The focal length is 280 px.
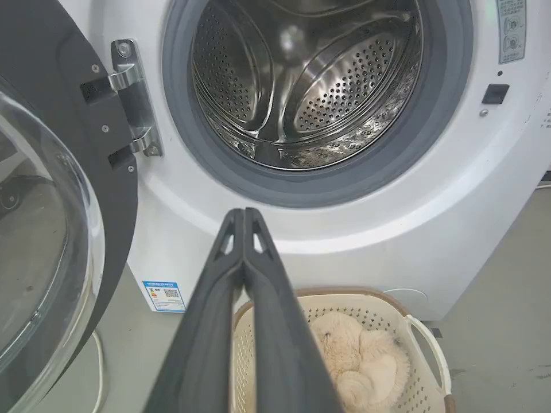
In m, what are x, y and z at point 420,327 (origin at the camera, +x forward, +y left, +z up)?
(0.439, -0.217, -0.183)

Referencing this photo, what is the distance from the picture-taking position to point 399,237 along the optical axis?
432 mm

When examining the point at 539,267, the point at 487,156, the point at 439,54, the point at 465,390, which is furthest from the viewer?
the point at 539,267

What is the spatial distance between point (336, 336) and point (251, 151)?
0.322m

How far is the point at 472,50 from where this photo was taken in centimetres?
29.5

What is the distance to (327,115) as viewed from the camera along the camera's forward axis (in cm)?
42.9

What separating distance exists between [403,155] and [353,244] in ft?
0.508

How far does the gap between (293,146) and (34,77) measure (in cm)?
33.5

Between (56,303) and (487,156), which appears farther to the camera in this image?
(487,156)

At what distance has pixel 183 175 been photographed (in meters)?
0.391

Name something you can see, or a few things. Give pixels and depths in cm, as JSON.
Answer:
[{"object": "plush laundry", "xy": [359, 361], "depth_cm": 42.5}]

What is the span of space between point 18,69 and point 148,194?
0.720ft

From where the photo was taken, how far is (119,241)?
1.071 ft

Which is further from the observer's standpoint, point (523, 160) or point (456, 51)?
point (523, 160)

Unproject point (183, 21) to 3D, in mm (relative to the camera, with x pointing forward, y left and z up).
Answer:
(270, 94, 190)

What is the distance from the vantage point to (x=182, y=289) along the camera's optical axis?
535mm

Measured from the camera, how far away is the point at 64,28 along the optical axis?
20.8cm

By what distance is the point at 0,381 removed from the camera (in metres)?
0.220
